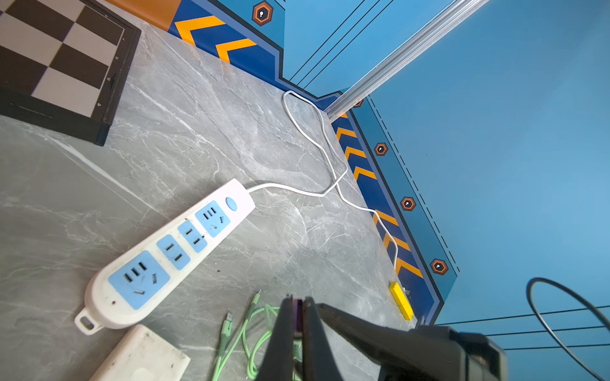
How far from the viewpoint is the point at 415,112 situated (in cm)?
71.3

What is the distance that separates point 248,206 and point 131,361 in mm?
183

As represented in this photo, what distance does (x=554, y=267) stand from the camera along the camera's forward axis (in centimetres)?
55.9

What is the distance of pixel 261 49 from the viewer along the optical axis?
1.657 feet

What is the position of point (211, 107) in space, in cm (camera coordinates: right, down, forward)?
(-16.4, -13.6, 37.0)

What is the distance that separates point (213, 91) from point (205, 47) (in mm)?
131

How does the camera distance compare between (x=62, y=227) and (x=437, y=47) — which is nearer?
(x=62, y=227)

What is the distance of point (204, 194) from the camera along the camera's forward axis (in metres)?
0.293

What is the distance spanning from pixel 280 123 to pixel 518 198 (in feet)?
2.153

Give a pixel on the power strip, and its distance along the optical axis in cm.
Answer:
[168,255], 20.4 cm

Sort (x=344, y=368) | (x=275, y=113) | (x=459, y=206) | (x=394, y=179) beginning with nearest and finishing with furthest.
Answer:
(x=344, y=368)
(x=275, y=113)
(x=459, y=206)
(x=394, y=179)

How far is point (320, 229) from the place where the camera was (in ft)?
1.542

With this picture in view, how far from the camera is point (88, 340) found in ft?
0.543

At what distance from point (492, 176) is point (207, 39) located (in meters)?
0.788

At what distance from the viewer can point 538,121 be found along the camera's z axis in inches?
22.24

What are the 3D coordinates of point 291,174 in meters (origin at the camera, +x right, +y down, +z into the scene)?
(-0.031, -0.033, 0.472)

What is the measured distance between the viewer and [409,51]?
0.688 metres

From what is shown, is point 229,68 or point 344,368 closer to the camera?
point 344,368

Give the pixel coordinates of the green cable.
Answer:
[243, 333]
